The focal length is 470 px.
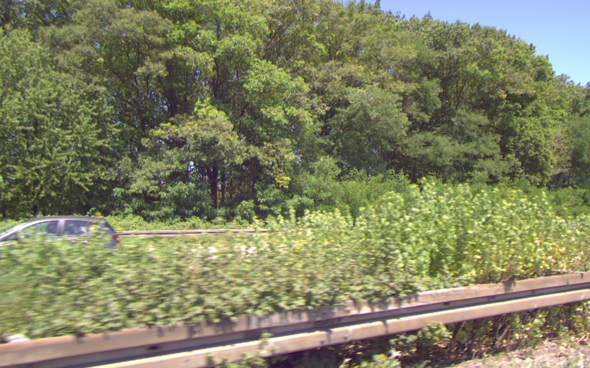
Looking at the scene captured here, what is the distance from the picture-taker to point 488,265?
4.58 m

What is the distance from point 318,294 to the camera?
3262 millimetres

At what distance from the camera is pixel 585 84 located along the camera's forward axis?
244 ft

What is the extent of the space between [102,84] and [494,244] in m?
26.8

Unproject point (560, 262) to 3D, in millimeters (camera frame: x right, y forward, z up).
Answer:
(2803, 5284, -813)

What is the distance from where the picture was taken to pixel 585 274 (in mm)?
5580

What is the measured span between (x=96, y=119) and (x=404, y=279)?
27.9m

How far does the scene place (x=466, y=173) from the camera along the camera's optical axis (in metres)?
56.9

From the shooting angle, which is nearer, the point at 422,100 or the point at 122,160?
the point at 122,160

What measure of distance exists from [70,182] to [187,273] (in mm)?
26824

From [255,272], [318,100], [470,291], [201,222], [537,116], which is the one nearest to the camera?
[255,272]

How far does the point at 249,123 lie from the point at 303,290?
2958 centimetres

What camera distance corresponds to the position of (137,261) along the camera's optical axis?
315cm

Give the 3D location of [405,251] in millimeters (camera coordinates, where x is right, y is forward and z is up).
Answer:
(1023, 4482, -614)

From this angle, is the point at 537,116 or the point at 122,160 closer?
the point at 122,160

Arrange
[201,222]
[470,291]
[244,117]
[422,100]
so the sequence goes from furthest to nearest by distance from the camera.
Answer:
[422,100], [244,117], [201,222], [470,291]

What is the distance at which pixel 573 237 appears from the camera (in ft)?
17.6

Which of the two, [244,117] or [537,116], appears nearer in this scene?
[244,117]

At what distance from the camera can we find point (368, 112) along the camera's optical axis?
35588mm

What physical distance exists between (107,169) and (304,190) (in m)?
14.6

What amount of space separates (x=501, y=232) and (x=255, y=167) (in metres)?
30.4

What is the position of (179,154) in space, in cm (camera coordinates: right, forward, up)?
(-714, 2824, 172)

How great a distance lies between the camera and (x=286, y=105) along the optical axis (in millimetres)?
32911
